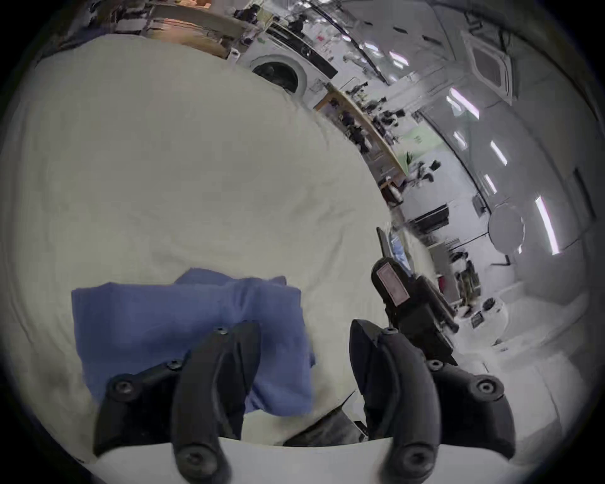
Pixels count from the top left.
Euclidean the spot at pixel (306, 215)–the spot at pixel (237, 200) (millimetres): 153
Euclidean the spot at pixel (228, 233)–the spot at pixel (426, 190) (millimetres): 5164
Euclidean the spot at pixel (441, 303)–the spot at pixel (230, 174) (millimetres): 324
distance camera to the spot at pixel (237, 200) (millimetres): 249
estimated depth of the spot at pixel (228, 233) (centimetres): 22
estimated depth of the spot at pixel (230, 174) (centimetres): 26
